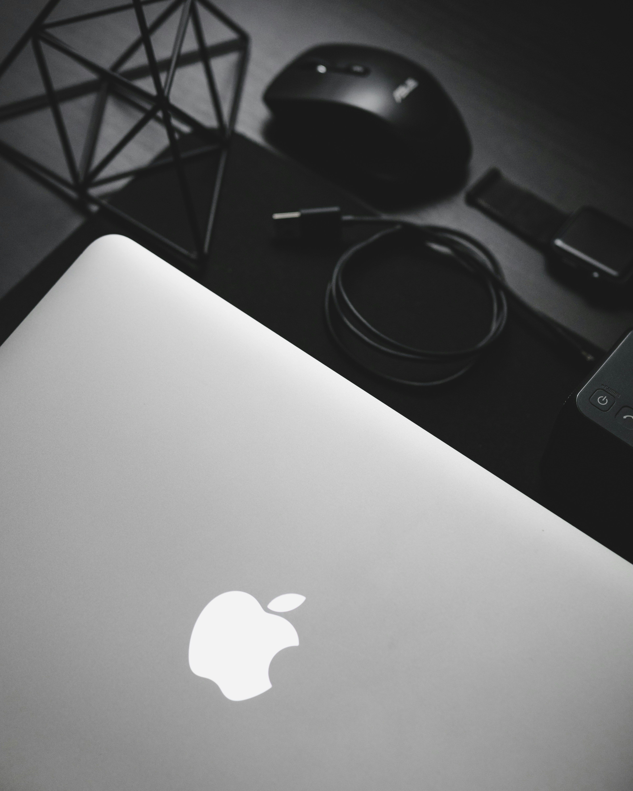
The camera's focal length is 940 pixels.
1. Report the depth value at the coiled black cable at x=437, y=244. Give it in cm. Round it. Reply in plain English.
The distance from the camera to the coiled black cable at x=437, y=244 is 49 cm.
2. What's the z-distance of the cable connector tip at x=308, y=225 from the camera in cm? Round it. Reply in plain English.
From where the picture was taken, the cable connector tip at x=308, y=225 is about 48 cm away.
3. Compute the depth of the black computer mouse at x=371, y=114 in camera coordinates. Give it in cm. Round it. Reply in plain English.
The photo places the black computer mouse at x=371, y=114 at a depth of 48 cm.
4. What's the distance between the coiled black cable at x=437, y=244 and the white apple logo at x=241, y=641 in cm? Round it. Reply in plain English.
The coiled black cable at x=437, y=244 and the white apple logo at x=241, y=641 sit about 24 cm from each other.
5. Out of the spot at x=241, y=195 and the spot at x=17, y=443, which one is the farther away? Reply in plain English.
Checking the spot at x=241, y=195 against the spot at x=17, y=443, the farther from the camera turns out to be the spot at x=241, y=195.
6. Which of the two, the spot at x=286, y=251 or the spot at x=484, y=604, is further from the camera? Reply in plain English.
Ranking the spot at x=286, y=251 and the spot at x=484, y=604 by depth, the farther comes out as the spot at x=286, y=251.
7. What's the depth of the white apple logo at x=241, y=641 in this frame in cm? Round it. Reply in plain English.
Looking through the camera, the white apple logo at x=241, y=641 is about 33 cm away.
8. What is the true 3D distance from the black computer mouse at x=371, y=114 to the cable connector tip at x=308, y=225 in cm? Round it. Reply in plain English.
The segment joining the black computer mouse at x=371, y=114 and the cable connector tip at x=308, y=225 has a length of 6 cm.
